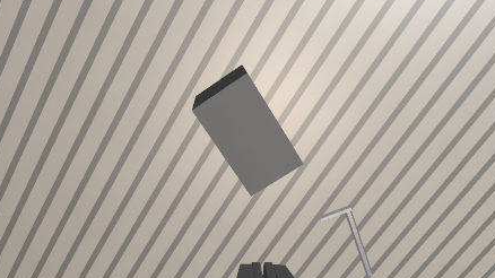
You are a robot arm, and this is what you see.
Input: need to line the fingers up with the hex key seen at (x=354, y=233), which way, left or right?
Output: right
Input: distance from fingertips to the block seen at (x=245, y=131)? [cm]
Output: 24.4 centimetres
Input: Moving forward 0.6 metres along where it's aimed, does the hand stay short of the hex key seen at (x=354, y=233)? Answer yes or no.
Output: no
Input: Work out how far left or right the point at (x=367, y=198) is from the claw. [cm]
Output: 13.2 centimetres to the right
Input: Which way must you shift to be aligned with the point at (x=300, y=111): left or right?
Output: right
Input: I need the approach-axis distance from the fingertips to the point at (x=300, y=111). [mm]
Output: 312 millimetres
